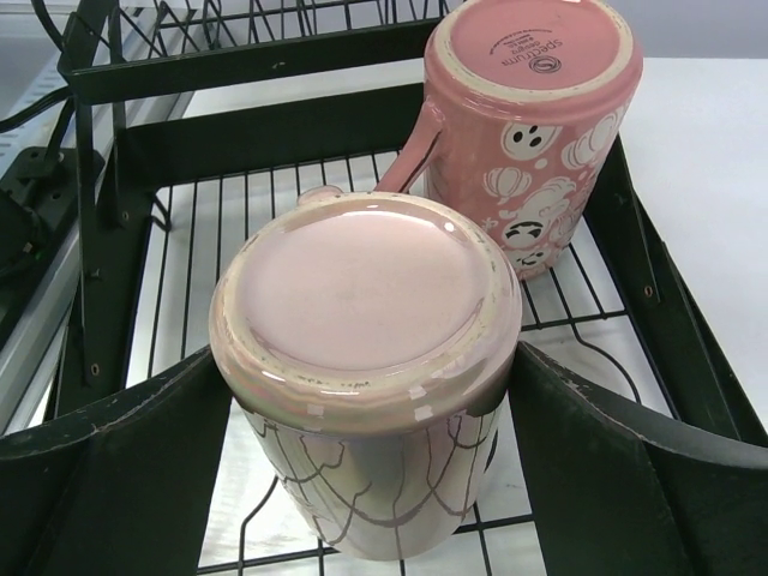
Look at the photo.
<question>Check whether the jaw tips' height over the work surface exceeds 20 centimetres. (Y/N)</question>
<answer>N</answer>
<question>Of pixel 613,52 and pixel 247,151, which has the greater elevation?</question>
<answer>Pixel 613,52</answer>
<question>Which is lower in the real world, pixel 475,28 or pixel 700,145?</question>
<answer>Pixel 700,145</answer>
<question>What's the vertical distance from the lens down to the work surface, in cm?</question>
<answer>~24.4 centimetres</answer>
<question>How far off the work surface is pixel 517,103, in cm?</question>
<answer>~13.2 centimetres</answer>
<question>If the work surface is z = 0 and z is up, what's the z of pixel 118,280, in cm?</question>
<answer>~2.7 centimetres</answer>
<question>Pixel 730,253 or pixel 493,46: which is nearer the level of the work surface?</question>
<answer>Pixel 730,253</answer>
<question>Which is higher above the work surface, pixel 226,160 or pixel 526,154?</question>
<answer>Pixel 526,154</answer>
